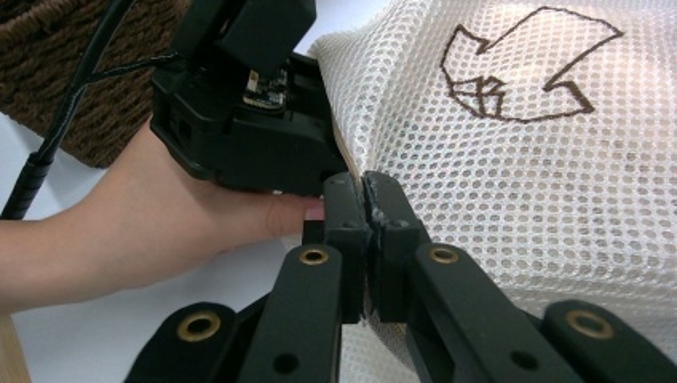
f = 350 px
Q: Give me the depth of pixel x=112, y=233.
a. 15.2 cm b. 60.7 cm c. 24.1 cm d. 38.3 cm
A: a
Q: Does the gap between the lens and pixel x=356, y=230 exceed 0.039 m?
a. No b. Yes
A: b
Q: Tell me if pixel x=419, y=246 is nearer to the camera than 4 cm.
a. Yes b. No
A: b
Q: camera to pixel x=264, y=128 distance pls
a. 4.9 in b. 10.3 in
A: a
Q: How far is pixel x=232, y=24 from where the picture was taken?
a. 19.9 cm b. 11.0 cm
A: b
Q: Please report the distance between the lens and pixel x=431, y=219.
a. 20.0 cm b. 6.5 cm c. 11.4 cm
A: c
